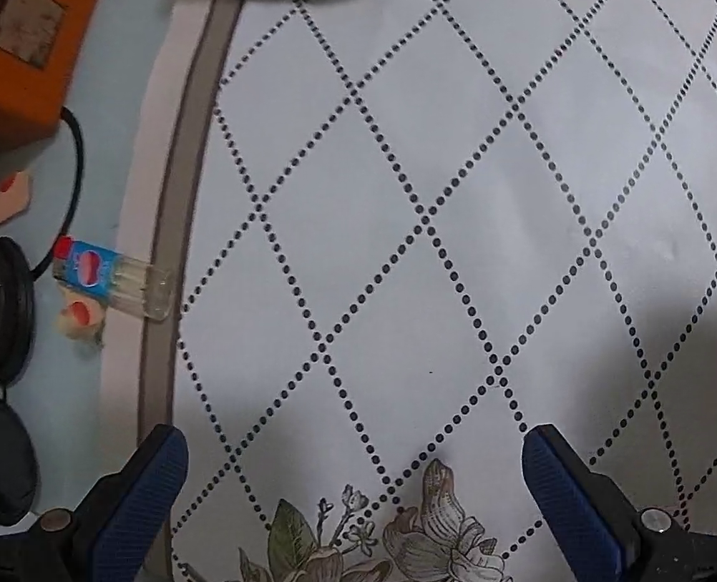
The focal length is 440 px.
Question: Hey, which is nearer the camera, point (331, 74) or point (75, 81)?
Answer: point (331, 74)

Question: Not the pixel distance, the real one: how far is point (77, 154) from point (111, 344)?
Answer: ~4.4 inches

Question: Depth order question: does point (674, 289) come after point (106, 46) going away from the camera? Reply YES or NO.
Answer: NO

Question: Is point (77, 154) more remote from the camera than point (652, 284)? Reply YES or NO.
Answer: YES

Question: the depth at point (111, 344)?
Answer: ~7.1 inches

